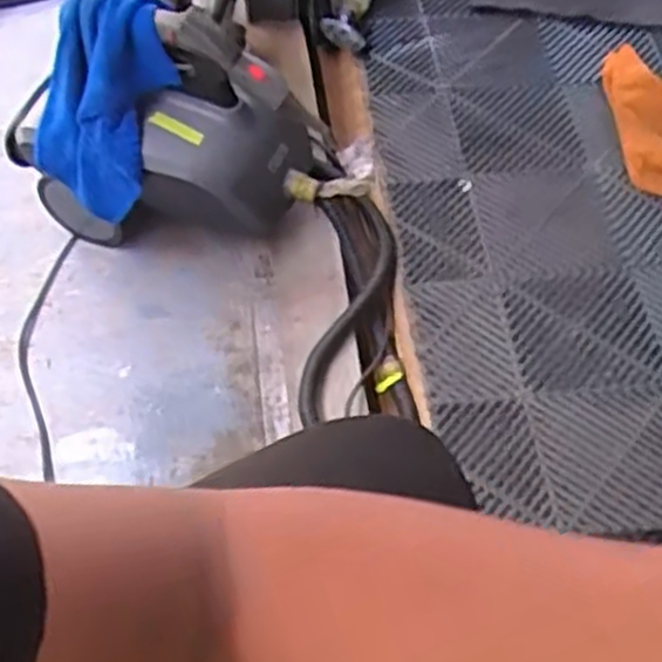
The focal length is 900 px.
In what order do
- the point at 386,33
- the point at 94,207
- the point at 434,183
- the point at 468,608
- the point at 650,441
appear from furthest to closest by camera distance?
the point at 386,33 > the point at 434,183 > the point at 94,207 > the point at 650,441 > the point at 468,608

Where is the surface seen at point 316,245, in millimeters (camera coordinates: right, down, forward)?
(-20, -124, 1302)

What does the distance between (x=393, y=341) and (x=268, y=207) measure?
0.856 feet

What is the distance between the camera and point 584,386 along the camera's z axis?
1.175 m

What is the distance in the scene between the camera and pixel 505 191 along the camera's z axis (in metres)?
1.377

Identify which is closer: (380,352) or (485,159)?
(380,352)

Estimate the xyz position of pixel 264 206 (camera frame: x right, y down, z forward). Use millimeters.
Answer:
(-94, -175, 1274)

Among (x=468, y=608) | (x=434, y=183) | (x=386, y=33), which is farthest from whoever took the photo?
(x=386, y=33)

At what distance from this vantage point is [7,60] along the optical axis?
4.968 feet

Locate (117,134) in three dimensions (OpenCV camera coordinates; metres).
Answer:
(-0.275, -0.254, 1.164)

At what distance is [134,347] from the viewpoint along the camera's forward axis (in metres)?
1.260

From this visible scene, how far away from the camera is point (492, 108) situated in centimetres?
147.1

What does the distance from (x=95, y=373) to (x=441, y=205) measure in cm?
56.3

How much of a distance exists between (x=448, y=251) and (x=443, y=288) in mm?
69

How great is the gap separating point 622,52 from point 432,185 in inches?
17.35

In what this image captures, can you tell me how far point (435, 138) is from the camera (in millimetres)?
1444

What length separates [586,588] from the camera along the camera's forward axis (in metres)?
0.300

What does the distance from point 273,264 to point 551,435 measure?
1.512ft

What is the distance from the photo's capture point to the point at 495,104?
1.472 m

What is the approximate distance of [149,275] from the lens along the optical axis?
132.2cm

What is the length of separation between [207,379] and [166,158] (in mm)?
296

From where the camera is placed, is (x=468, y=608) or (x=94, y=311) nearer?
(x=468, y=608)
